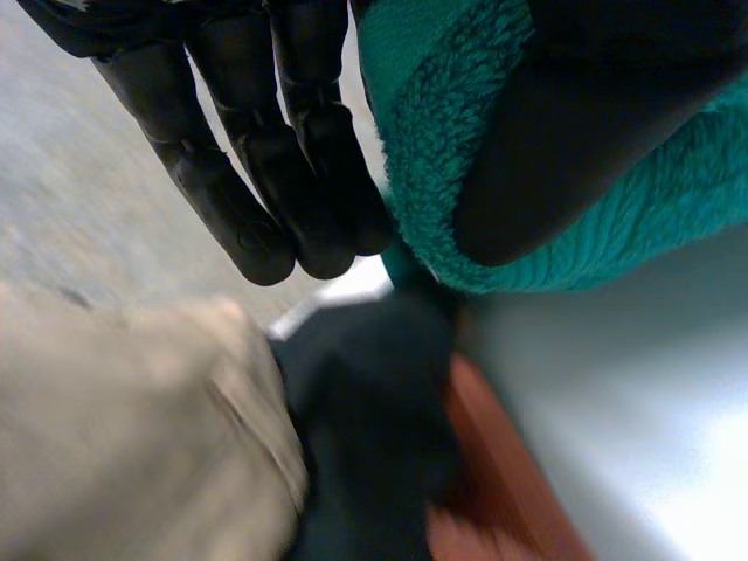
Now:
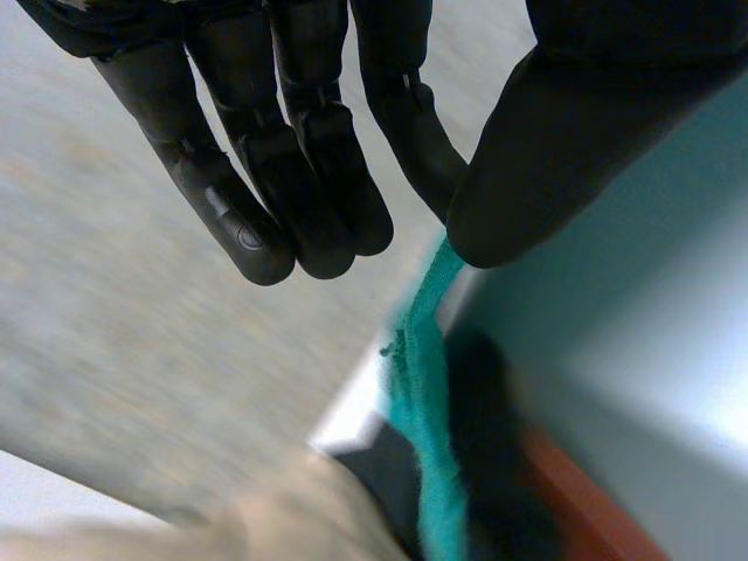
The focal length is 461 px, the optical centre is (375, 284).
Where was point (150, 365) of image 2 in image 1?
[112, 211]
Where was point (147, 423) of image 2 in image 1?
[90, 269]
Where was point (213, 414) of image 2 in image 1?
[159, 283]
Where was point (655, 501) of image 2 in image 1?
[560, 459]
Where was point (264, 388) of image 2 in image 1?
[219, 277]
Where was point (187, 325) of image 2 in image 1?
[163, 185]
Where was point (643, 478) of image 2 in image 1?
[557, 437]
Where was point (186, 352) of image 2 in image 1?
[153, 211]
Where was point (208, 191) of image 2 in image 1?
on the gripper
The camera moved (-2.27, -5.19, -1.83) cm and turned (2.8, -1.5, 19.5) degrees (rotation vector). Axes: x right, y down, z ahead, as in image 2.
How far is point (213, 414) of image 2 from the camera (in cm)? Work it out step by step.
Same point in image 1: (159, 283)
Lens distortion: small
With the camera's turn undone = (159, 283) rotated by (-2.8, 1.5, -19.5) degrees = (188, 375)
Parallax in y = 375 - 414 = -39 px
Pixels from centre = 375 - 284 = 91 px
Depth = (focal length · move down - pixels from centre · move ahead) / parallax = (461 · (-5.19) - 91 · (-1.83)) / (-39) = (-2392.59 - (-166.53)) / (-39) = -2226.06 / (-39) = 57.1 cm
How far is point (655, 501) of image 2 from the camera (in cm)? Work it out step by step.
Same point in image 1: (560, 459)
Lens distortion: small
With the camera's turn undone = (560, 459) rotated by (-2.8, 1.5, -19.5) degrees = (630, 411)
Parallax in y = 411 - 501 = -90 px
Pixels from centre = 411 - 284 = 127 px
Depth = (focal length · move down - pixels from centre · move ahead) / parallax = (461 · (-5.19) - 127 · (-1.83)) / (-90) = (-2392.59 - (-232.41)) / (-90) = -2160.18 / (-90) = 24.0 cm
